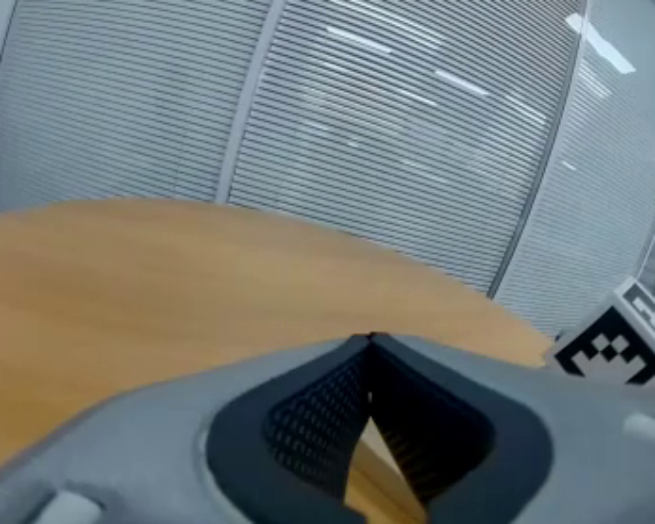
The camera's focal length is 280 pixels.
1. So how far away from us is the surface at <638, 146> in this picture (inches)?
The depth is 32.4 inches.
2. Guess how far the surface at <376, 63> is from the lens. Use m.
It's 0.710 metres away.
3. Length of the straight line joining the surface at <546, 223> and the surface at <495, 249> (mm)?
approx 267 millimetres
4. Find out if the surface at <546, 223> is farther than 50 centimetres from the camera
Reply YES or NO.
YES
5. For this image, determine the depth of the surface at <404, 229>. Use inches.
The camera is 37.2 inches from the surface at <404, 229>.
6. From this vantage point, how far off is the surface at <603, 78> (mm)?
That's 692 millimetres.
